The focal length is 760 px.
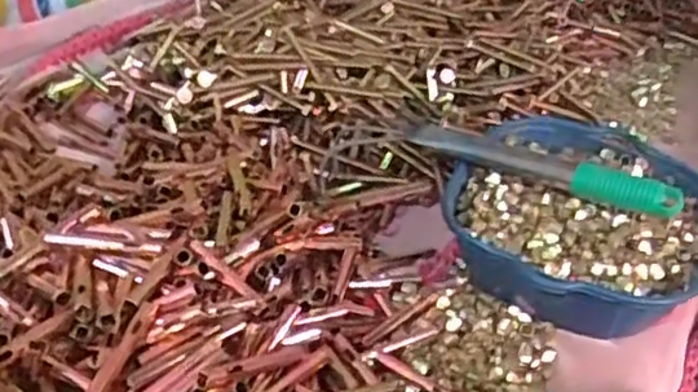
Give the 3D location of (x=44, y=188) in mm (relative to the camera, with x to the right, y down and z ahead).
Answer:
(-293, -6, 777)

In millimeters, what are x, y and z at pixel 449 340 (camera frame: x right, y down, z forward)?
(79, 114, 588)

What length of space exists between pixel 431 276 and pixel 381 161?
0.599ft

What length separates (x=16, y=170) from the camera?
80.4 cm

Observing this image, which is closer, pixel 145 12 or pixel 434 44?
pixel 434 44

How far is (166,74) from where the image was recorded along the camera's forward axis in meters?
0.908

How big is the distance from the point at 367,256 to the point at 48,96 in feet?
1.495

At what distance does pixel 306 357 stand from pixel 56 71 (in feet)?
2.055

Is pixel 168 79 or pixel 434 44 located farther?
pixel 434 44

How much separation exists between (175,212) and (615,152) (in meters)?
0.410

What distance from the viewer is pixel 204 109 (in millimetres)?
851

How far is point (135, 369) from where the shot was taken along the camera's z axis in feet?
1.691

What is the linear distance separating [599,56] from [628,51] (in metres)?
0.067

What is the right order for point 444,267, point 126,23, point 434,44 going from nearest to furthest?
point 444,267 < point 434,44 < point 126,23

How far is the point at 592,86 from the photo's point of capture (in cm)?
98.9

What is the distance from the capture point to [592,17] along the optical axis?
108.6cm

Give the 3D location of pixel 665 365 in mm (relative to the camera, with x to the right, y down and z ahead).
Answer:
(260, 140, 600)

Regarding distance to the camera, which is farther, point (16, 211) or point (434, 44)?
point (434, 44)

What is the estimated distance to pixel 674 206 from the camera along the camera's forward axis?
57.9 centimetres

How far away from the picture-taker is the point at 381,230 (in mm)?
751

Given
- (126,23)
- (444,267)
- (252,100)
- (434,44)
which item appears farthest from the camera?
(126,23)

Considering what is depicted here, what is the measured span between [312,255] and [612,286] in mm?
265

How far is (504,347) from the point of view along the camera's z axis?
59.0 centimetres
